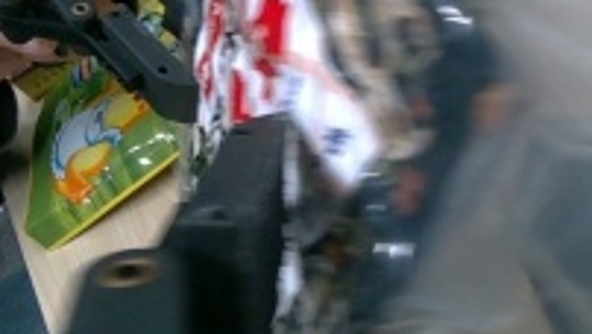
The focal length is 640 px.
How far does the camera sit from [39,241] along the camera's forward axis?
12.88 inches

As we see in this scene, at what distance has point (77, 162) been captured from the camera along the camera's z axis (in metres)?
0.325

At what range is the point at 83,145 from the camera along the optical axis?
330mm

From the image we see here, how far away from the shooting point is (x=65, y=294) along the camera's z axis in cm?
30.7

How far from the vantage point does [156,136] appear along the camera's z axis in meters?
0.306

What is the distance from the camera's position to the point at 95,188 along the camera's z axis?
0.314 meters
